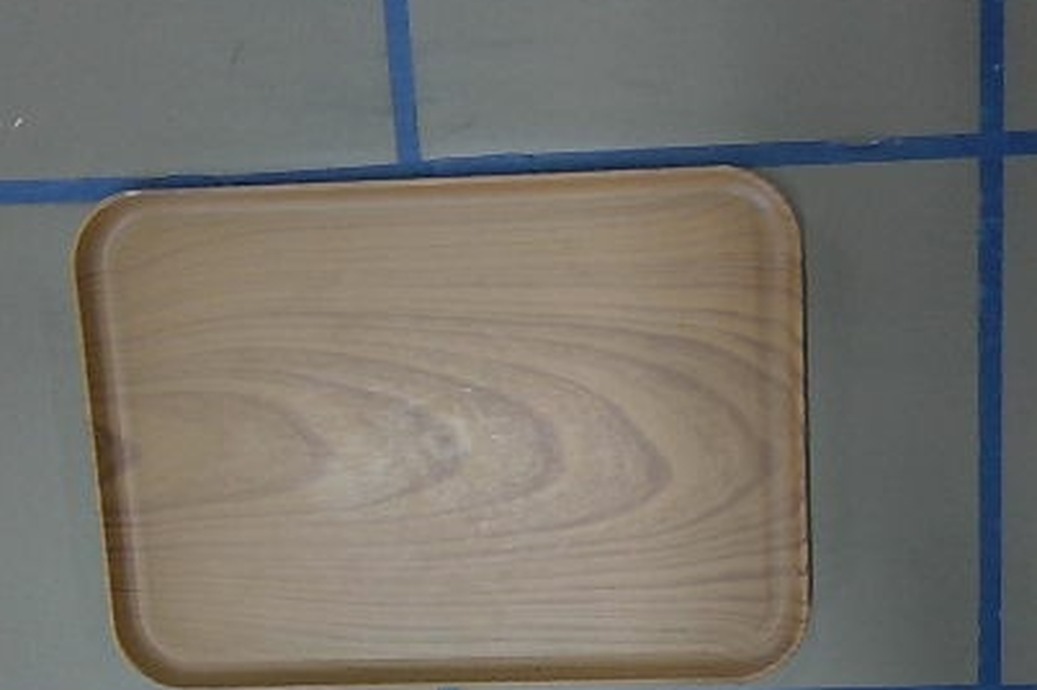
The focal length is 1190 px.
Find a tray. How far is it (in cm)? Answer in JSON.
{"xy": [431, 431], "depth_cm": 52.5}
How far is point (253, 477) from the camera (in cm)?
53.1
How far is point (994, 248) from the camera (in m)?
0.502
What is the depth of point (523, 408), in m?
0.521
